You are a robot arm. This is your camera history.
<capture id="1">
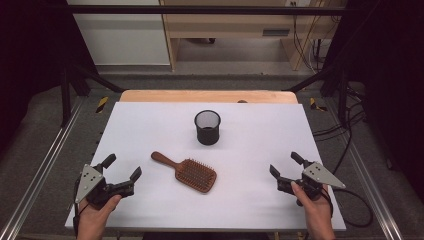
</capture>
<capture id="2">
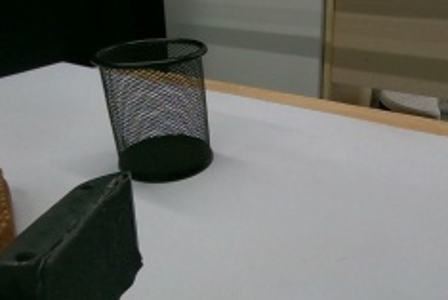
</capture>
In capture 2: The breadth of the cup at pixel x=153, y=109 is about 7.5 cm.
